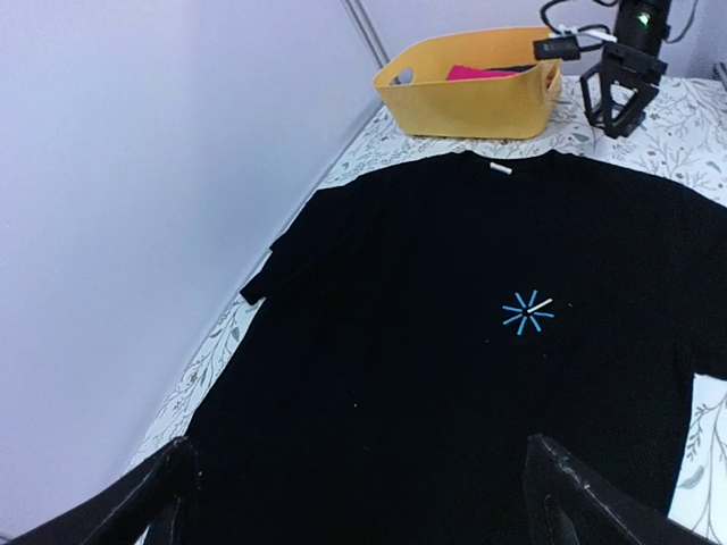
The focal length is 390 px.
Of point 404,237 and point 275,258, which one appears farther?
point 275,258

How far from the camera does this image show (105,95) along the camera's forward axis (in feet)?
1.349

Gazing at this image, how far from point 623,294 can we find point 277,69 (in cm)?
63.7

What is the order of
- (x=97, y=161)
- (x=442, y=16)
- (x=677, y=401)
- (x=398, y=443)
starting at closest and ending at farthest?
(x=677, y=401)
(x=398, y=443)
(x=97, y=161)
(x=442, y=16)

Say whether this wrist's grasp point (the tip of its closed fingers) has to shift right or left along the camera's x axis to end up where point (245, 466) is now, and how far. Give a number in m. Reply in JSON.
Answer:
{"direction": "left", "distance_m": 0.127}

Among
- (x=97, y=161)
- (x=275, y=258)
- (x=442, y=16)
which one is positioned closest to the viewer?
(x=97, y=161)

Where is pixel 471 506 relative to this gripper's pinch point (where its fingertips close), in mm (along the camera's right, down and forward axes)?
(90, 142, 170)

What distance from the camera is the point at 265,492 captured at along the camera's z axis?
1.147 feet

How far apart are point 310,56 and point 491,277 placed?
0.561 meters

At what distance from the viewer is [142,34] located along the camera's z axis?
43.0 centimetres

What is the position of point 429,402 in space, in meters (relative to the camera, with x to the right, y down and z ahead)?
(0.065, 0.126, 0.344)

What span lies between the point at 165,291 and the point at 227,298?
11.0 cm

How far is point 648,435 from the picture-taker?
0.756 ft

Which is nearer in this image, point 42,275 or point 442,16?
point 42,275

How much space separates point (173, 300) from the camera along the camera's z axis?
531 mm

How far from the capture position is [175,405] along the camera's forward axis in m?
0.495

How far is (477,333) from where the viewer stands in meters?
0.369

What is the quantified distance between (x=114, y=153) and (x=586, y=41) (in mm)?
591

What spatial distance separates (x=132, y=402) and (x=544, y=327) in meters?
0.552

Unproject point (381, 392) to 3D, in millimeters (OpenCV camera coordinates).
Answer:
(21, 125, 374)

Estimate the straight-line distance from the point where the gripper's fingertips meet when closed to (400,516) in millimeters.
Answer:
251

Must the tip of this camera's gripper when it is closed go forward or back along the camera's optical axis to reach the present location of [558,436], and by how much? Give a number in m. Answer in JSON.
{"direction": "forward", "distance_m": 0.175}

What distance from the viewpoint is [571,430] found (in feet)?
0.872

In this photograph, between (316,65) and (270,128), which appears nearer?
(270,128)

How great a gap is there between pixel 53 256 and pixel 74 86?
0.734 ft

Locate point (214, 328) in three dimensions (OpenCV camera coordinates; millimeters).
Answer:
(-226, 95, 566)

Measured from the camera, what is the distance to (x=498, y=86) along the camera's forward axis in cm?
46.3
